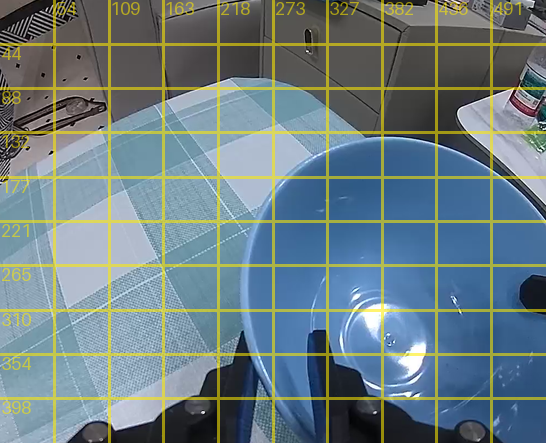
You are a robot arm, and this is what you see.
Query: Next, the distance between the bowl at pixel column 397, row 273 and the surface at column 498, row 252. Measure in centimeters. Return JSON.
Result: {"answer_cm": 6.3}
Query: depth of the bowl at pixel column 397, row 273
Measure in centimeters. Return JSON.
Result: {"answer_cm": 19.0}
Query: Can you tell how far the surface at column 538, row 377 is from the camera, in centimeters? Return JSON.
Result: {"answer_cm": 11.2}
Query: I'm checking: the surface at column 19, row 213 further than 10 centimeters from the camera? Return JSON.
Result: {"answer": true}
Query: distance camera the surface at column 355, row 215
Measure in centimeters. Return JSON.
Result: {"answer_cm": 17.9}
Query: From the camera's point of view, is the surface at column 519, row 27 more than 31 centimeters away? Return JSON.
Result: {"answer": true}
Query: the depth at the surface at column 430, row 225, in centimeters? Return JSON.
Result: {"answer_cm": 18.2}
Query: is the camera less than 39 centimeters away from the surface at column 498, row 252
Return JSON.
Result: {"answer": true}
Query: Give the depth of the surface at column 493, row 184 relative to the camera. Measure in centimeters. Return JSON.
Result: {"answer_cm": 15.7}
